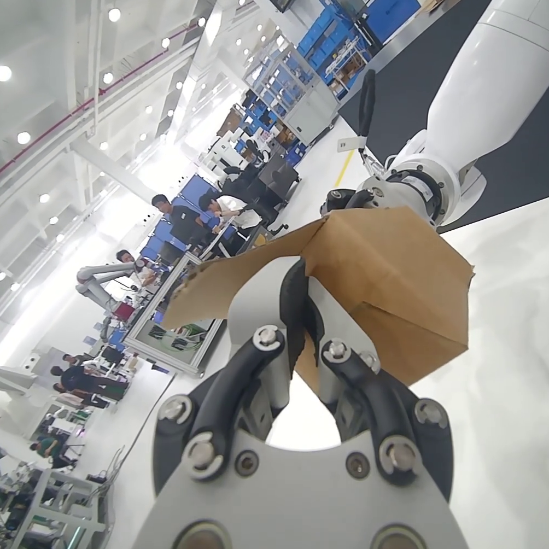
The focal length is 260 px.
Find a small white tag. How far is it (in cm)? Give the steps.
Position in the image: (346, 145)
Edges: (337, 146), (366, 141)
Apparent size = sqrt((366 - 337)^2 + (146 - 141)^2) = 29 px
Actual size ≈ 2.6 cm
Distance = focal length * actual size / apparent size = 260 * 2.6 / 29 = 23.3 cm
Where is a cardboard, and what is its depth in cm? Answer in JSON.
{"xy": [383, 263], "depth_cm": 11.2}
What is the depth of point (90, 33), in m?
3.81
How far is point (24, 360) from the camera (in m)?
5.35
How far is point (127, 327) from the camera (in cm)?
281.7
